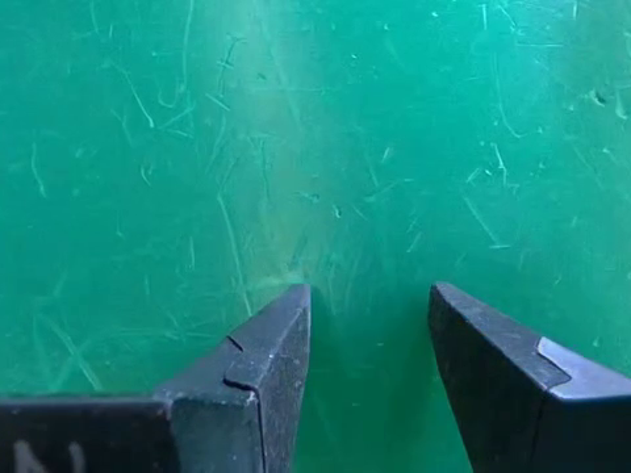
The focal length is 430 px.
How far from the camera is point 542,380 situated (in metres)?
0.06

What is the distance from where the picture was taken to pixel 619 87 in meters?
0.12

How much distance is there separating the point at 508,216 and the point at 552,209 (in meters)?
0.01

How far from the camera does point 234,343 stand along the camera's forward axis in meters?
0.07

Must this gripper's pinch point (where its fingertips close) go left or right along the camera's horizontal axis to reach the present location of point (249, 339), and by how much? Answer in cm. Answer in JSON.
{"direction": "left", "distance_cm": 2.8}

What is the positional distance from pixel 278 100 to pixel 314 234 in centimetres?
4.3

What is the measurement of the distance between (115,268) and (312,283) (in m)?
0.06

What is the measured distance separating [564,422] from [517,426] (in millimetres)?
13

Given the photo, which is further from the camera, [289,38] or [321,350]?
[289,38]

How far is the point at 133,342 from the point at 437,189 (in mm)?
94

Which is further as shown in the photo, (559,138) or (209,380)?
(559,138)

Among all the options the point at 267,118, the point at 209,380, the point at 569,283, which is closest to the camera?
the point at 209,380

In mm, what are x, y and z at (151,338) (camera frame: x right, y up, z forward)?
(-45, -28, 119)

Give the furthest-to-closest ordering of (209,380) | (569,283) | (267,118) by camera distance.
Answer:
(267,118), (569,283), (209,380)

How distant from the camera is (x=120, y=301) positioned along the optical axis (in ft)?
0.40

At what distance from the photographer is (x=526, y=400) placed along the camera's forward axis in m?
0.06

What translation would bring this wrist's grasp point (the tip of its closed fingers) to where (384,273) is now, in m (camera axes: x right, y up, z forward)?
(0.002, 0.009, 0.007)

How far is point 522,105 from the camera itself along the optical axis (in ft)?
0.40

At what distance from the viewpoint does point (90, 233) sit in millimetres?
128

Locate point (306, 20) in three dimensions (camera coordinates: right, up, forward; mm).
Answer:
(-3, 68, 135)

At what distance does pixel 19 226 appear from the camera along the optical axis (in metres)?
0.13

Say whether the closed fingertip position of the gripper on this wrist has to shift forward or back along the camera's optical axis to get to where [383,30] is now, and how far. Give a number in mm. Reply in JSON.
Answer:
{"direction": "forward", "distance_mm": 23}

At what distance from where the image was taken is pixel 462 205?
0.383 ft

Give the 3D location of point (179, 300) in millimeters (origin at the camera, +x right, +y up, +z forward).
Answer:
(-37, -18, 120)

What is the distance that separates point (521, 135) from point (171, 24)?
0.12m

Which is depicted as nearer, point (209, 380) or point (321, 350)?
point (209, 380)

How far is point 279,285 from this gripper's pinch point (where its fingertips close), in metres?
0.03
